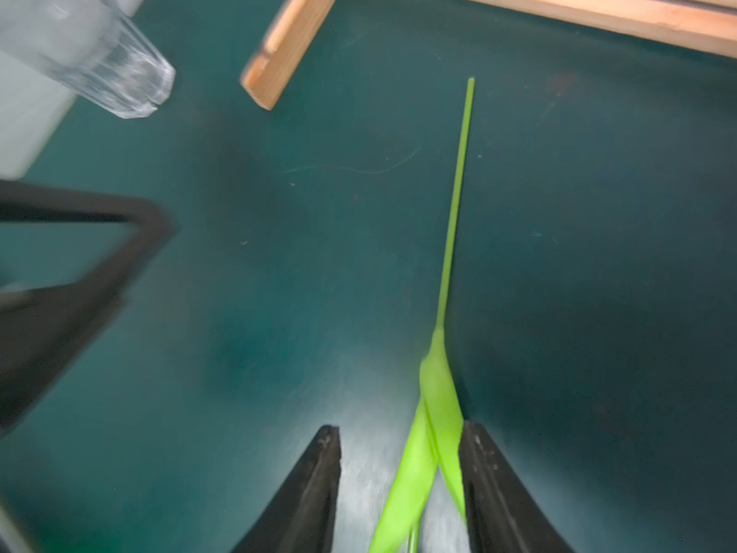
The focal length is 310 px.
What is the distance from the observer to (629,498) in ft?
0.468

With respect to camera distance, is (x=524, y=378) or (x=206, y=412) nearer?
(x=524, y=378)

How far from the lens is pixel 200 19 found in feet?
1.014

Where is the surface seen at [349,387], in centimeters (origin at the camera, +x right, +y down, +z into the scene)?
(-1.0, 6.3, 19.2)

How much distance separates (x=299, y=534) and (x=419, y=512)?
0.109 metres

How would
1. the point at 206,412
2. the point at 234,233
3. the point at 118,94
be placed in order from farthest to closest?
the point at 118,94, the point at 234,233, the point at 206,412

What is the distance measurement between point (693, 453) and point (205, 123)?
1.260ft

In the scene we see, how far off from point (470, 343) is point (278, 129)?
0.210 meters

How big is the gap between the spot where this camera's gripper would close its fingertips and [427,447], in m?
0.076

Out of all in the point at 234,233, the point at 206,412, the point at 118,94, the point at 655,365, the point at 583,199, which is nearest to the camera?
the point at 655,365

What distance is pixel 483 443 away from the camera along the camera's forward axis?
0.079 m

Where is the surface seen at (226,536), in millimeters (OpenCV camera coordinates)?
(-83, 143, 194)

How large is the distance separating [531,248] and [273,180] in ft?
0.622

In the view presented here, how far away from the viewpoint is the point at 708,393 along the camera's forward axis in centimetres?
14.2

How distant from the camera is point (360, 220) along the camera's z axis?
0.215m

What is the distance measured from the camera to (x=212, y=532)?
0.647 ft

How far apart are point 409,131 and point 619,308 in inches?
6.65

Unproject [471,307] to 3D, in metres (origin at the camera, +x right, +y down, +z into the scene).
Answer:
(0.063, 0.017, 0.182)

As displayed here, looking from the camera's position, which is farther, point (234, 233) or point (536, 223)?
point (234, 233)

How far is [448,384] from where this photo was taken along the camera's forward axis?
0.544ft

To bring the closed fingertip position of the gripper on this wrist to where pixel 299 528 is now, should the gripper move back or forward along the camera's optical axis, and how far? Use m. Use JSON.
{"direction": "back", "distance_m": 0.026}

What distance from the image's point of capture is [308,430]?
7.63 inches

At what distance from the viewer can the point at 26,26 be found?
8.53 inches

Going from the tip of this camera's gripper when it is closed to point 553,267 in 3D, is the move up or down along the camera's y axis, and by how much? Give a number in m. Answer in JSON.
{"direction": "up", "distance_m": 0.054}

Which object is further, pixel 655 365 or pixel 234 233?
pixel 234 233

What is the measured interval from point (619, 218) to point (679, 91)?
0.292ft

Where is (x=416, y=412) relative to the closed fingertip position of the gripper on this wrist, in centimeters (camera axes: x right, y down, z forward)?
(1.9, 2.3, 7.9)
